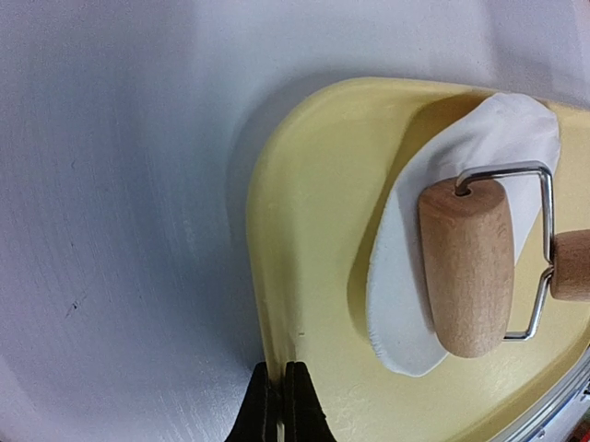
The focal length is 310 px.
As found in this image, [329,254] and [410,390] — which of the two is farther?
[410,390]

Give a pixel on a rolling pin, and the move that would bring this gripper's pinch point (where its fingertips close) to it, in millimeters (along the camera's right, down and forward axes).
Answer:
(466, 267), offset (54, -36, -10)

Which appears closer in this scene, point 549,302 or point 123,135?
point 123,135

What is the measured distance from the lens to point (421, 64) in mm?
88

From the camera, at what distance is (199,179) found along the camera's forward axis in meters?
0.078

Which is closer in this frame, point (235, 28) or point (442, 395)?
point (235, 28)

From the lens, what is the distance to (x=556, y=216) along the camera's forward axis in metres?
0.131

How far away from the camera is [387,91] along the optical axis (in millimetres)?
84

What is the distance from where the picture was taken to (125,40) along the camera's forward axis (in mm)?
64

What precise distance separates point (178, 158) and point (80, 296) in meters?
0.050

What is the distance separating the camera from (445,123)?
9.5 cm

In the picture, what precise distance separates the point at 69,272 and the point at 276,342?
0.214 feet

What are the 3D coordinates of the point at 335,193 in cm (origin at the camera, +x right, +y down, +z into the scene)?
(1.4, -0.6, 8.8)

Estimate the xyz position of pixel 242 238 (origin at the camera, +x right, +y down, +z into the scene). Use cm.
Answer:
(-1.2, 0.6, 8.4)

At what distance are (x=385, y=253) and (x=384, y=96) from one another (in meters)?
0.048

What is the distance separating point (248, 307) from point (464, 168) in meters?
0.084

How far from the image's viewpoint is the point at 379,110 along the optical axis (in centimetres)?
8.6

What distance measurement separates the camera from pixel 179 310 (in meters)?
0.085
